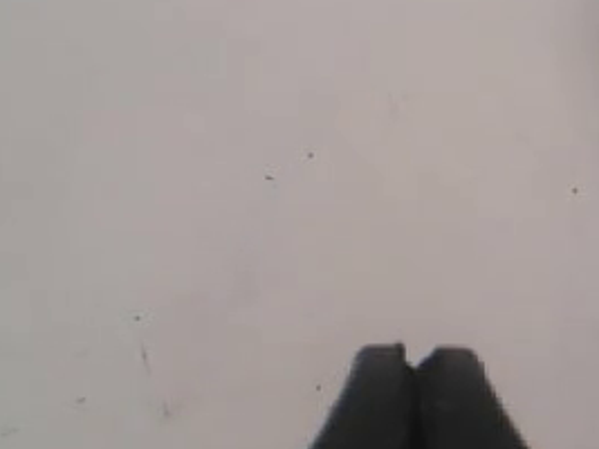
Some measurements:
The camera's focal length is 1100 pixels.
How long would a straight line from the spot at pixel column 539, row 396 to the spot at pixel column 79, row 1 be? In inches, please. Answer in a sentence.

The straight-line distance between the spot at pixel column 539, row 396 and the spot at pixel column 79, row 1 is 8 inches.

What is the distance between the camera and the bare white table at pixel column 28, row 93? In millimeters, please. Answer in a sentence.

The estimated depth of the bare white table at pixel column 28, row 93 from the camera is 347 millimeters.

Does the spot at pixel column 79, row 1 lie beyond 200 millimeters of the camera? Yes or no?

yes

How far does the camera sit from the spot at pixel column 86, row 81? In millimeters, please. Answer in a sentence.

Seen from the camera, the spot at pixel column 86, row 81 lies at a depth of 351 millimeters.

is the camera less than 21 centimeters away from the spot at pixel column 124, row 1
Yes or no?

no

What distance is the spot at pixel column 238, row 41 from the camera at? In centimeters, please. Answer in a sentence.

The camera is separated from the spot at pixel column 238, row 41 by 37 centimeters.

